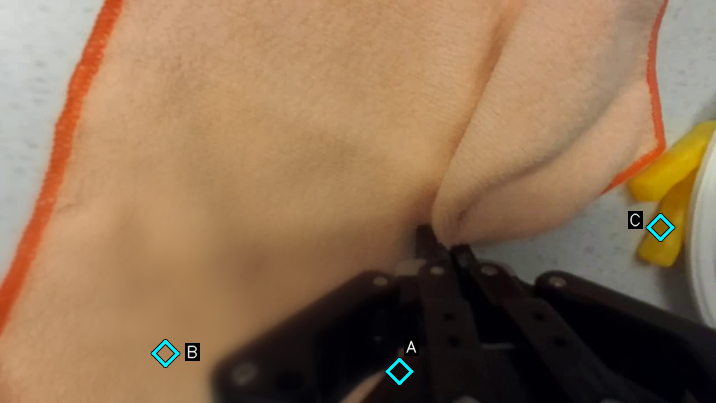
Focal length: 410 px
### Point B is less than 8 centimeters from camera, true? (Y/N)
N

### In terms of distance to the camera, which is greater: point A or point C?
point C

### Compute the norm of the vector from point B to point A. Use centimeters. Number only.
10.2

